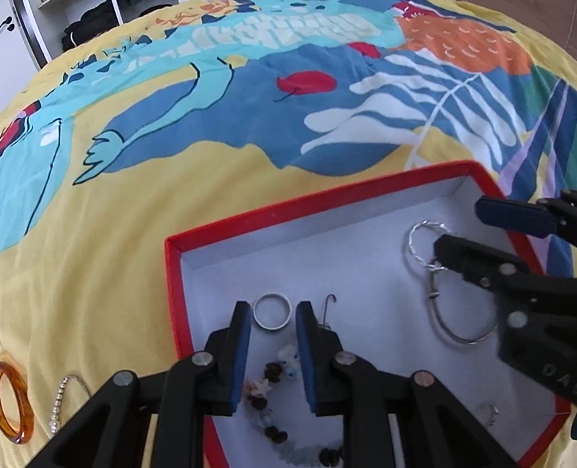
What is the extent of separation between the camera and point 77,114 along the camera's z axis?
24.9 cm

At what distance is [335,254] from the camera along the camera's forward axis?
0.486ft

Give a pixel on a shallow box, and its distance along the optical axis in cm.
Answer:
(175, 286), 10.8 cm

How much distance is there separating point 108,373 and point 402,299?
0.587ft

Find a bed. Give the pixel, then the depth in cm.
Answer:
(64, 231), 15.7 cm

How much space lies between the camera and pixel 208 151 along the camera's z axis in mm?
184

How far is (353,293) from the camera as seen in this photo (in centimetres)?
13.9

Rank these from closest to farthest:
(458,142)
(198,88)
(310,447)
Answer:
1. (310,447)
2. (458,142)
3. (198,88)

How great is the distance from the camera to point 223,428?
0.329 feet

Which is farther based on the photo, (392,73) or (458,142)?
(392,73)

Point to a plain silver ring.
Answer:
[273, 310]

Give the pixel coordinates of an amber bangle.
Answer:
[10, 401]

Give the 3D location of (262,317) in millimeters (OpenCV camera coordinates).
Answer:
(-13, 44, 132)

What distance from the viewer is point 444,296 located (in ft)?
0.450

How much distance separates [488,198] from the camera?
0.125 meters

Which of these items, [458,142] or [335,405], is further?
[458,142]

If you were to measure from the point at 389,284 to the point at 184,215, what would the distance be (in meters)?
0.133

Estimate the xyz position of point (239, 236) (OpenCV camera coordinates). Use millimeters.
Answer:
(-24, 1, 130)

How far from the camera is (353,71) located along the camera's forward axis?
25.1 cm

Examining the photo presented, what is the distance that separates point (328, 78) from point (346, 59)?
5.8cm

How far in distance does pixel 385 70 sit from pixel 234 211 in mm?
263

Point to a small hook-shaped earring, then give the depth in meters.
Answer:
[330, 301], 0.136 meters
